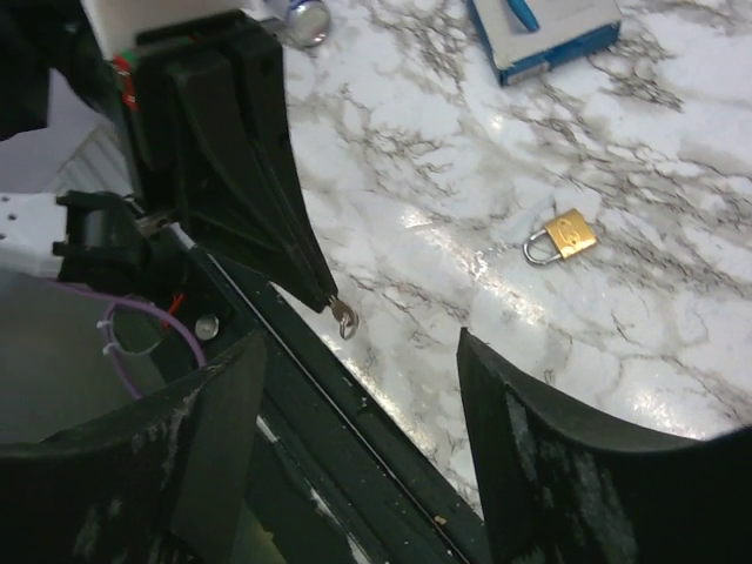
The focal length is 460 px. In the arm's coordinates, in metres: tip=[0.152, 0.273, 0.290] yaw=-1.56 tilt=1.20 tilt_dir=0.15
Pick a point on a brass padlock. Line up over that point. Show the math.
Brass padlock: pixel (570, 234)
Spot straight below the gripper: (475, 396)
Gap right in the image ≈ 0.092 m
Gap up in the image ≈ 0.133 m
Image right, in the arm's axes = (cos(yaw), sin(yaw)) = (cos(-1.56), sin(-1.56)) = (0.011, -1.000)
Image up, in the arm's axes = (-sin(yaw), cos(yaw)) = (1.000, 0.011)
Move = gap right × image right + gap up × image up = 0.092 × (0.011, -1.000) + 0.133 × (1.000, 0.011) = (0.134, -0.091) m
Goal = tip + move = (0.152, 0.273) + (0.134, -0.091) = (0.286, 0.182) m
Length of the move = √(0.134² + (-0.091)²) = 0.162 m
Lined up already (within 0.02 m)? 0.162 ≥ 0.02, so no
